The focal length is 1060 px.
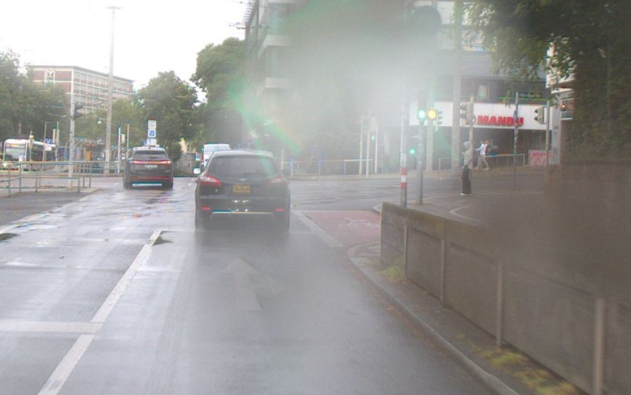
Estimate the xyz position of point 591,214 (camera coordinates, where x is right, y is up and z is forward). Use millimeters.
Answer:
(3421, -200, 13533)

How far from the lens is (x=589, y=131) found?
1394 centimetres

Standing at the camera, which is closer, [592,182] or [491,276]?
[491,276]

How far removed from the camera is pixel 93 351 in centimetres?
757

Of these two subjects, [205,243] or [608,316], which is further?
[205,243]

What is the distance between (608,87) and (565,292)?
6634 millimetres

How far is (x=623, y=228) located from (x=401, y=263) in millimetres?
2545

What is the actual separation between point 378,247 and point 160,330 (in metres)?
8.02

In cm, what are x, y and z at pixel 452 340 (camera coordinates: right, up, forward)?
(106, -107, 850)

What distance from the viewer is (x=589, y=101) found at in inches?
553

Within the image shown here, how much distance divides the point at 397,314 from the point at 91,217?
13.0m

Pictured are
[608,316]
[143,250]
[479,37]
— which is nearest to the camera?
[608,316]

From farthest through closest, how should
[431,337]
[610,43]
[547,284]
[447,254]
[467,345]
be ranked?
[610,43]
[447,254]
[431,337]
[467,345]
[547,284]

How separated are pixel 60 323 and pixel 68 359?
1.64 m

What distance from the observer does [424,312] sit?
31.8 feet

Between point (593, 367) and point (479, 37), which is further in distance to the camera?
point (479, 37)

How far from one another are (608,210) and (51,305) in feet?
21.7

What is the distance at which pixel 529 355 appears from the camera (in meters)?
7.28

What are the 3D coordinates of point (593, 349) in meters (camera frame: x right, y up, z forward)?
(1.62, -0.84, 6.40)

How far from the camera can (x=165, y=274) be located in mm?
12212

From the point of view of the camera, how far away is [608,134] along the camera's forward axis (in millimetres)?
12858

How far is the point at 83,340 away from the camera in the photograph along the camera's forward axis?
26.1ft

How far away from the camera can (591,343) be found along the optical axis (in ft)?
21.1
